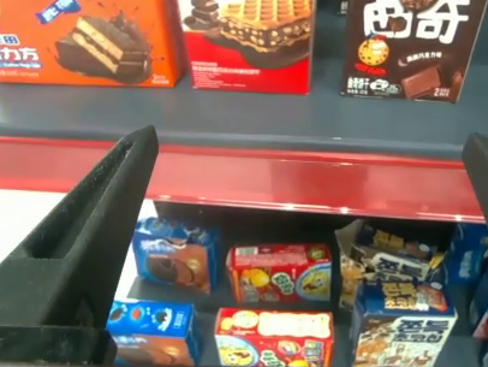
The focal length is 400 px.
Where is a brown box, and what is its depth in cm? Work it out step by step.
Position in the image: (417, 17)
Endpoints: (348, 13), (480, 25)
Span in pixels = √((480 - 348)² + (25 - 13)²) = 133 px
Actual span ≈ 9.0 cm
Depth = focal length · actual span / span in pixels = 400 · 9.0 / 133 = 27.1 cm
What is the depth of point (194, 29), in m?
0.30
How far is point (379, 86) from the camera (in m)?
0.31
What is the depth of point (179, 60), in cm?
33.0
